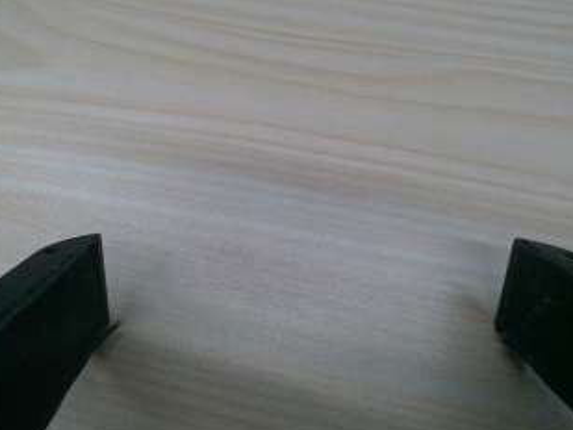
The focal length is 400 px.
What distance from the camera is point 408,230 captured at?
11.1 centimetres

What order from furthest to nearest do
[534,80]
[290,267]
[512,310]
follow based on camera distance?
[534,80] → [290,267] → [512,310]

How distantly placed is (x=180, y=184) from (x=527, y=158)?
0.103 meters

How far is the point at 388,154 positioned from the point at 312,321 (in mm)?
56

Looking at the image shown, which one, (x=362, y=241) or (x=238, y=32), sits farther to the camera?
(x=238, y=32)

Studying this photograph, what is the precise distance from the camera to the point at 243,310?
0.098 meters

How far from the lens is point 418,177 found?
0.120 meters

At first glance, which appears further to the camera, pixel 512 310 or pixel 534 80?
pixel 534 80

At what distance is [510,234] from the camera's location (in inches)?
4.43

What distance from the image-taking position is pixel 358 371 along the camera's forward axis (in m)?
0.093

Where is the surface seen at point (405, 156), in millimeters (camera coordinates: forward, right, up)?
(123, 35, 17)

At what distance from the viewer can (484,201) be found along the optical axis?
117 millimetres

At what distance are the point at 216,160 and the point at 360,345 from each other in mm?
65

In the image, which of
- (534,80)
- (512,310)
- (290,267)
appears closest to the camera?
(512,310)

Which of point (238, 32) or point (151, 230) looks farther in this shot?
point (238, 32)

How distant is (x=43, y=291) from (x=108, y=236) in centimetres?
4.7

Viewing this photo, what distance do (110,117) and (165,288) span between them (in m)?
0.060

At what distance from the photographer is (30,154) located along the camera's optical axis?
0.116 metres

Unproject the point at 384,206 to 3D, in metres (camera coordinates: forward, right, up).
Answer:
(0.114, 0.027, 0.002)

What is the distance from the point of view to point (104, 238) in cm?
10.4

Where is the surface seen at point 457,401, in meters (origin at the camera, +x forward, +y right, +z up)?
(0.091, 0.038, -0.041)

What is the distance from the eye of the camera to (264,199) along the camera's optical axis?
0.370ft
